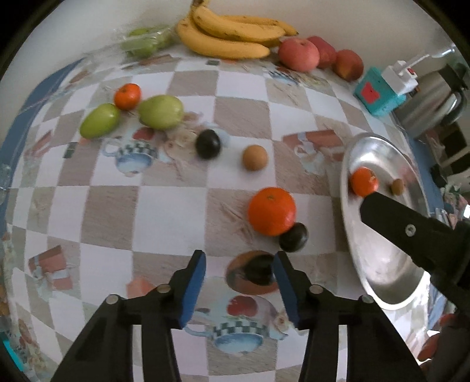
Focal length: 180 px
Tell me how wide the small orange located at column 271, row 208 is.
Best guess: 39 millimetres.
